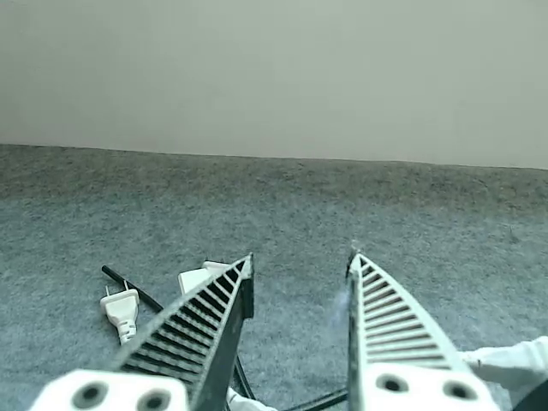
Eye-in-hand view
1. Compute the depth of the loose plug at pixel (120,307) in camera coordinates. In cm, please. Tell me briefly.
Looks like 25.1 cm.
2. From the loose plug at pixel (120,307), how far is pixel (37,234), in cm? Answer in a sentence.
They're about 12.7 cm apart.
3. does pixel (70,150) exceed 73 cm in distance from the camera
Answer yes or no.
No.
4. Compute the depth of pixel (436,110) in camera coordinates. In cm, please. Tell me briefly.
Roughly 44.2 cm from the viewpoint.
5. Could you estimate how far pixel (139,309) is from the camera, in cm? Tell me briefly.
Estimated at 26.4 cm.
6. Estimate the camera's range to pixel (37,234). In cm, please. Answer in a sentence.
Its depth is about 32.1 cm.
